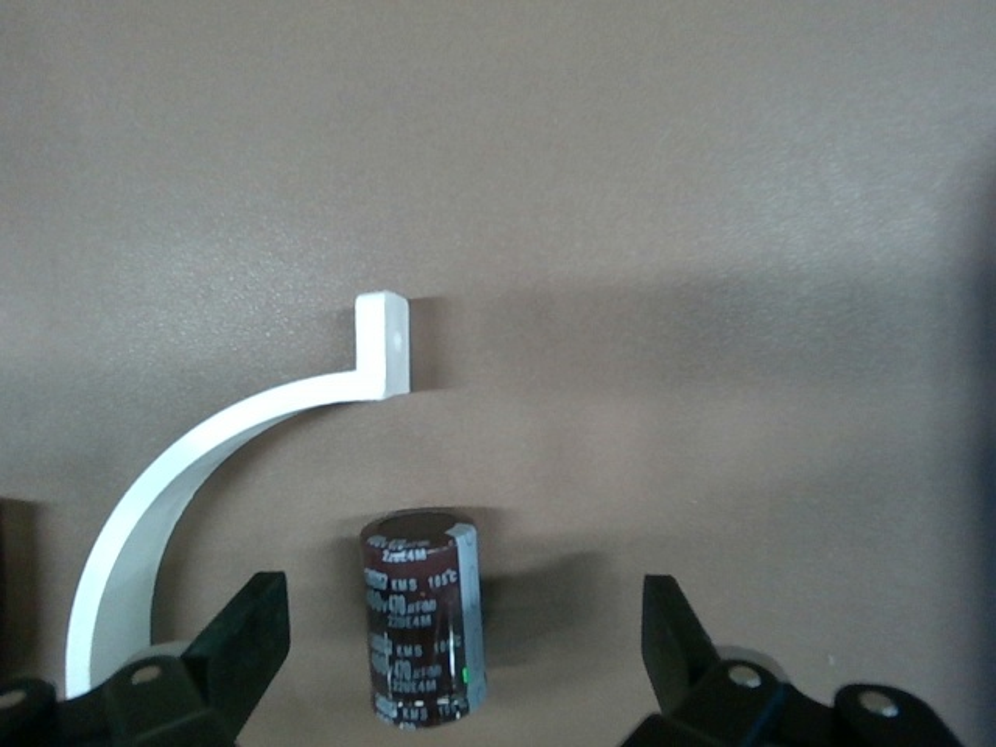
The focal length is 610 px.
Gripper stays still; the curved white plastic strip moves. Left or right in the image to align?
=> right
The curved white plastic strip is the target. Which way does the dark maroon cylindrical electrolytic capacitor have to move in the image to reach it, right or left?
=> left
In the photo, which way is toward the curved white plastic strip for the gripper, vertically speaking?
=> up
